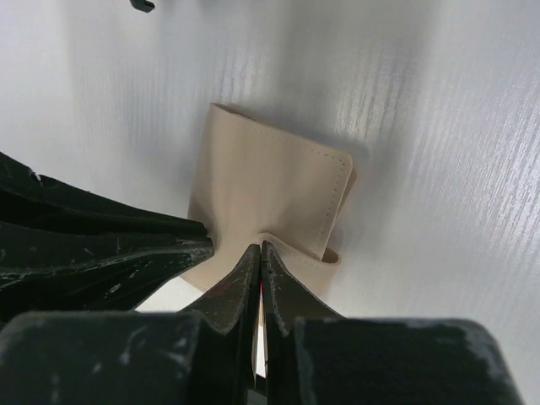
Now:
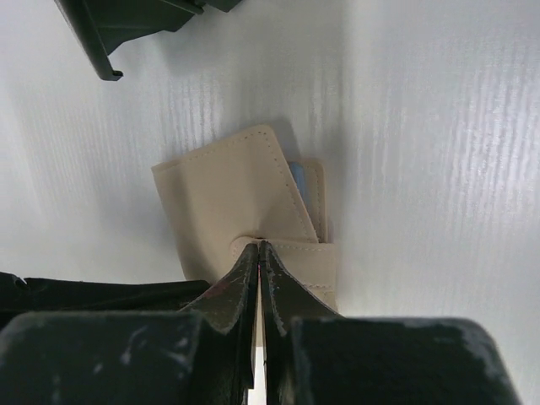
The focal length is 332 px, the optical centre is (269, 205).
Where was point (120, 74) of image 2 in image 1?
[151, 6]
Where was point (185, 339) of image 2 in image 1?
on the gripper
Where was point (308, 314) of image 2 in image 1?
on the gripper
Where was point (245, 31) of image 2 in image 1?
out of view
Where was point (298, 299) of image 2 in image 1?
on the gripper
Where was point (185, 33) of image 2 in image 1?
out of view
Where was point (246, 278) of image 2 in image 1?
on the gripper
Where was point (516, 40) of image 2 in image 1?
out of view
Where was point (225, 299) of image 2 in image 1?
on the gripper
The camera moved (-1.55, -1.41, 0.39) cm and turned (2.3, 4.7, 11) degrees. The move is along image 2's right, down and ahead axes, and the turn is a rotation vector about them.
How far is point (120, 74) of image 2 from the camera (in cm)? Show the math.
Same point in image 1: (151, 6)
Lens distortion: small
Corrected for the turn = (151, 6) rotated by (-2.3, -4.7, -11) degrees = (87, 45)
Parallax in x = 87 - 120 = -33 px
Pixels from centre = 87 - 269 = -182 px
Depth = (focal length * move right - pixels from centre * move ahead) / parallax = (332 * (-1.55) - (-182) * 0.39) / (-33) = (-514.6 - (-70.98)) / (-33) = -443.62 / (-33) = 13.4 cm
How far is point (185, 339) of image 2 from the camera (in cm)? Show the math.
Same point in image 1: it moves with the camera, so can't triangulate
Depth ~ 3.2 cm
